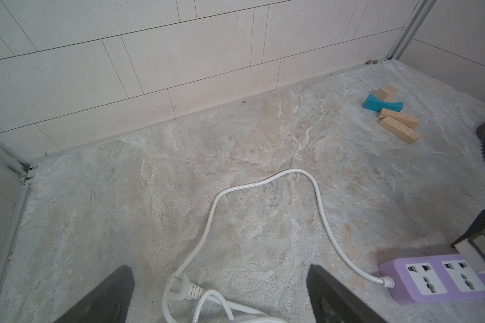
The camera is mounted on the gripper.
Would a 5.9 centimetres advance of the TCP along its approach vector fall short of the plug at (182, 287)? Answer: yes
How far forward must the end effector still travel before its fingertips draw even with the lilac power strip at (437, 278) in centimetres? Answer: 9.5 centimetres
left or right of the gripper, the plug at (182, 287)? Answer: left
Tell me the horizontal and vertical moves to align the end effector with the lilac power strip at (437, 278). Give it in centimetres. Answer: 29.0 centimetres right; 15.1 centimetres down
How far should the fingers shift up or down, in the wrist frame, to be in line with the plug at (182, 287) in centimetres? Answer: 17.3 centimetres down
